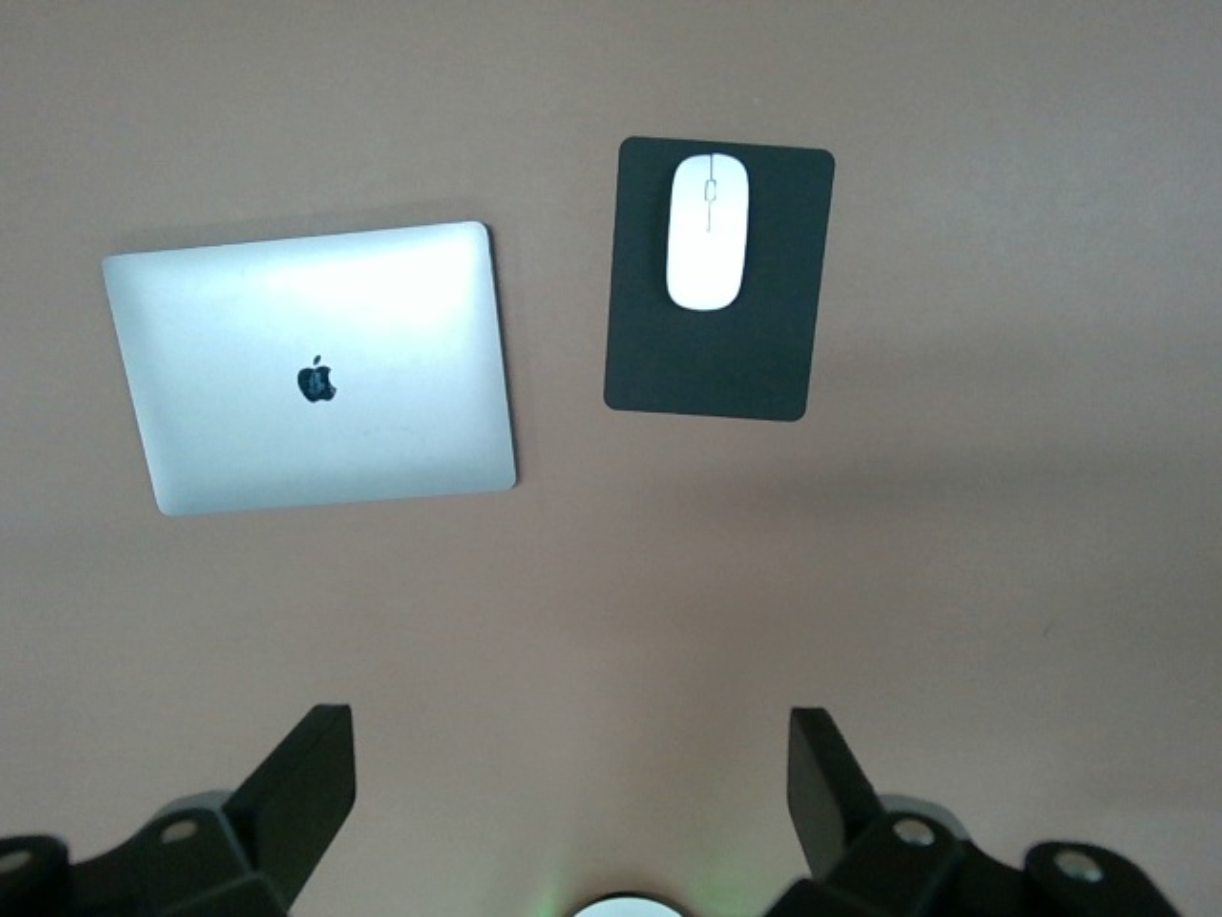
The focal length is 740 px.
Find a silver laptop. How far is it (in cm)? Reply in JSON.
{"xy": [329, 367], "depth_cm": 59.0}
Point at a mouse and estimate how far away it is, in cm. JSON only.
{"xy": [707, 237], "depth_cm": 55.2}
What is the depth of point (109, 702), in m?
0.670
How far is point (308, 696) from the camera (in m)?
0.666
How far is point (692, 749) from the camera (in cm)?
67.6
